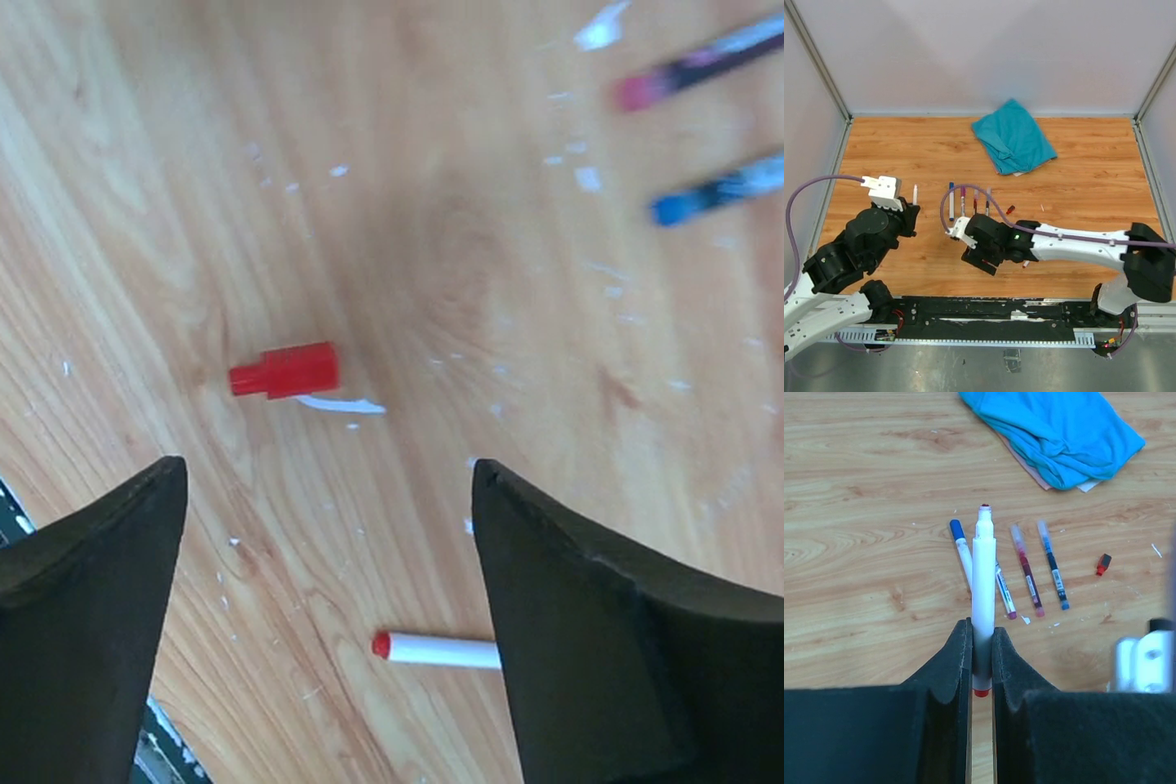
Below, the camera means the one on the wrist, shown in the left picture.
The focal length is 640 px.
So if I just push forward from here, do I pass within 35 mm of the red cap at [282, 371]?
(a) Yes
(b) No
a
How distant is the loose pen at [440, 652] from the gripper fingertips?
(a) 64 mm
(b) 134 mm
b
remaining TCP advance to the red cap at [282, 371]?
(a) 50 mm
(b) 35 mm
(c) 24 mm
a
